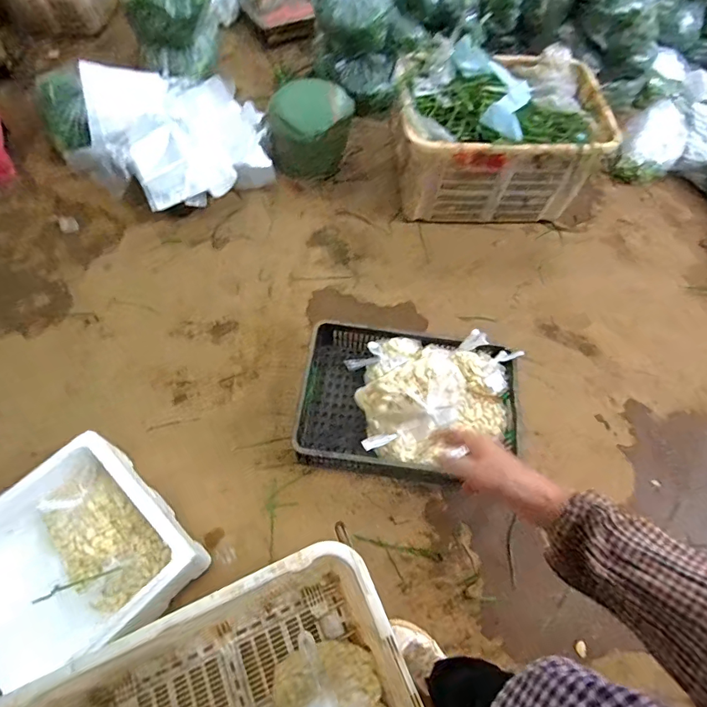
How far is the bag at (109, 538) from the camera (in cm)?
110.8
